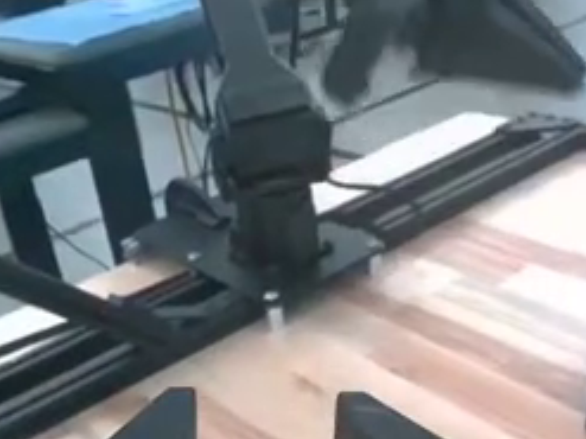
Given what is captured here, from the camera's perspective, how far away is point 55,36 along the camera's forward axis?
1.05 meters

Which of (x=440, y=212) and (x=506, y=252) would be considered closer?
(x=506, y=252)

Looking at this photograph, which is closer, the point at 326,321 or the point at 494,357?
the point at 494,357

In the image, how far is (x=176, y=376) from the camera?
1.779 ft

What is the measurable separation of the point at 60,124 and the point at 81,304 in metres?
0.54

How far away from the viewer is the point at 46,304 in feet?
1.59

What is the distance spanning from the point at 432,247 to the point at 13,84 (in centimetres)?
66.0

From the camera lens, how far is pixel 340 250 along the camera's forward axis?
64.2cm

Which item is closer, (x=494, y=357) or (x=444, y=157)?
(x=494, y=357)

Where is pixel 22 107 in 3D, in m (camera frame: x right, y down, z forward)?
(-0.368, -0.152, 1.022)

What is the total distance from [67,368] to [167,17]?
0.63m

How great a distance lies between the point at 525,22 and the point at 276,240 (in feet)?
0.89

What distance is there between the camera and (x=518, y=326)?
554 mm

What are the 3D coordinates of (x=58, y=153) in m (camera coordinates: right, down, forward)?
(-0.308, -0.087, 0.986)

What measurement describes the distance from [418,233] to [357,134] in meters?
3.02

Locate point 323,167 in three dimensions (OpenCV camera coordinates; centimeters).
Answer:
(2.1, -3.8, 59.5)

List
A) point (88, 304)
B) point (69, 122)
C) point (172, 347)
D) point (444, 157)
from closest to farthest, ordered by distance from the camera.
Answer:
point (88, 304) → point (172, 347) → point (444, 157) → point (69, 122)

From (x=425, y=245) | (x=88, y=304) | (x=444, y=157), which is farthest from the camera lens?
(x=444, y=157)

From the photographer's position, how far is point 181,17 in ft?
3.49

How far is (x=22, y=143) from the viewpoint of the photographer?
0.94 meters

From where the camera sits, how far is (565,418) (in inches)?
18.20

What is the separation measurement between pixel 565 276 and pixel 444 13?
28.8 cm

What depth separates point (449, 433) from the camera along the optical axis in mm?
461
